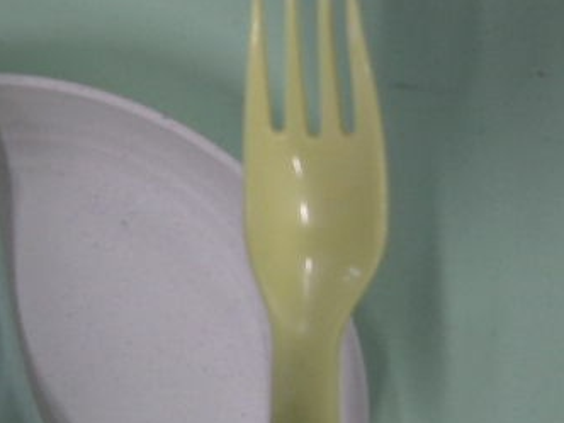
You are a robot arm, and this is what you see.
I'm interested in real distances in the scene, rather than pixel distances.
| point 194,14 ↔ point 318,73 distance | 0.061 m |
| real distance point 364,274 to point 9,179 | 0.115 m |
| point 318,73 depth from viewpoint | 0.180 m |
| point 250,330 camera range | 0.241 m |
| point 114,82 z-depth | 0.225 m |
| point 364,274 depth (from camera) | 0.164 m |
| dist point 80,55 to point 114,82 | 0.012 m |
